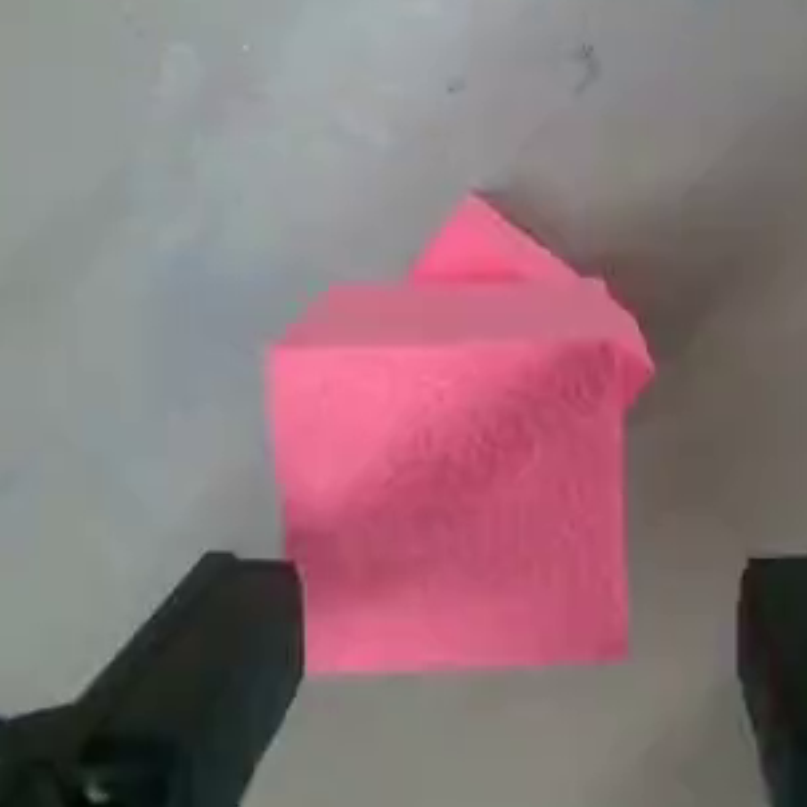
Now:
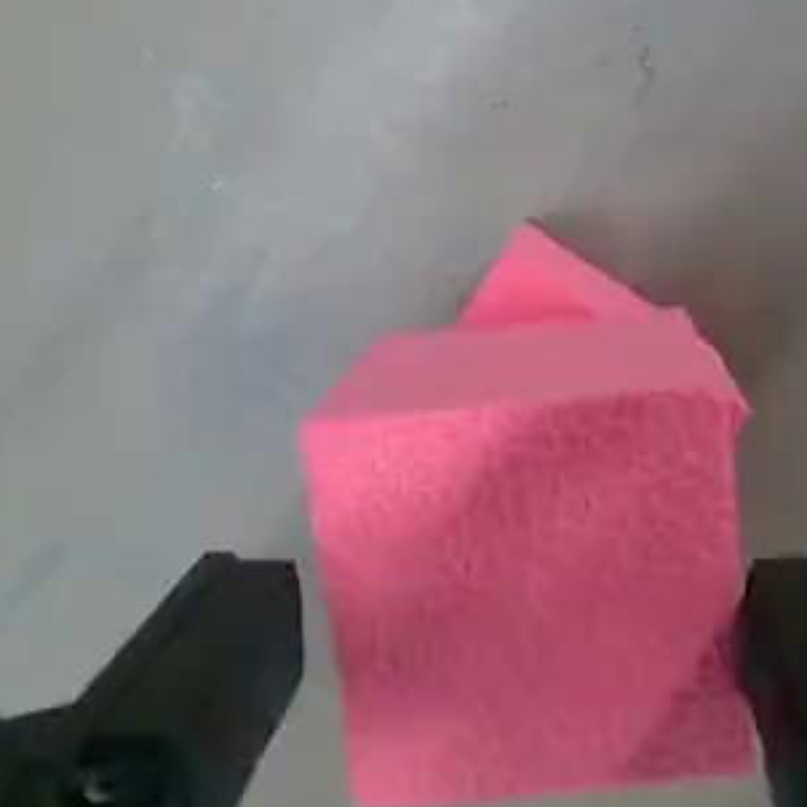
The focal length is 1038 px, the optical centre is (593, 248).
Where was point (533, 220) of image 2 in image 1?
[478, 191]
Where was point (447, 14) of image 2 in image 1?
[412, 3]
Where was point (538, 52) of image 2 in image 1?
[492, 42]
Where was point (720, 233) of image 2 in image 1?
[646, 215]
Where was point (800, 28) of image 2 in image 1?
[728, 35]
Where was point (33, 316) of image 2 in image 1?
[16, 255]
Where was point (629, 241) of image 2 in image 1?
[564, 218]
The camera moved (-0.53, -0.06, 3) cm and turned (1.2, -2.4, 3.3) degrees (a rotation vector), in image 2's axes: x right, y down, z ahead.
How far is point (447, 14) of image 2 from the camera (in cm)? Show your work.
Match in image 1: (412, 3)
Lens distortion: small
Corrected for the turn = (412, 3) rotated by (-1.2, 2.4, -3.3) degrees = (444, 37)
Parallax in y = 37 - 14 = 23 px
Pixels from centre = 37 - 248 = -211 px
Depth = (focal length × move down - pixels from centre × move ahead) / parallax = (1038 × (-0.06) - (-211) × 3) / 23 = (-62.28 - (-633)) / 23 = 570.72 / 23 = 24.8 cm
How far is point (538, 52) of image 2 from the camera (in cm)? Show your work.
Match in image 1: (492, 42)
Lens distortion: small
Corrected for the turn = (492, 42) rotated by (-1.2, 2.4, -3.3) degrees = (525, 70)
Parallax in y = 70 - 52 = 18 px
Pixels from centre = 70 - 248 = -178 px
Depth = (focal length × move down - pixels from centre × move ahead) / parallax = (1038 × (-0.06) - (-178) × 3) / 18 = (-62.28 - (-534)) / 18 = 471.72 / 18 = 26.2 cm
